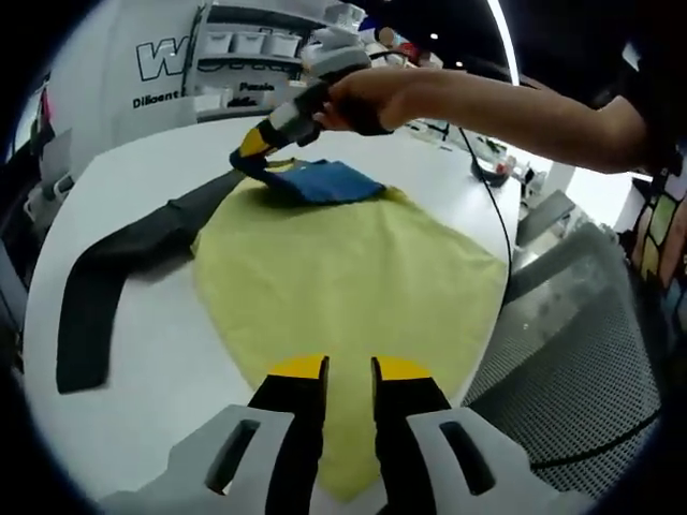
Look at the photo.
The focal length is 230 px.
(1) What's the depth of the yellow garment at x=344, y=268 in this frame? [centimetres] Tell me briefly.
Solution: Estimated at 22.5cm.
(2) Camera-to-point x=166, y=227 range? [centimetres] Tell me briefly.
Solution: About 20.6cm.
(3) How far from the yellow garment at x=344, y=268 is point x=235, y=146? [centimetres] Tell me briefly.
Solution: Somewhere around 47.4cm.
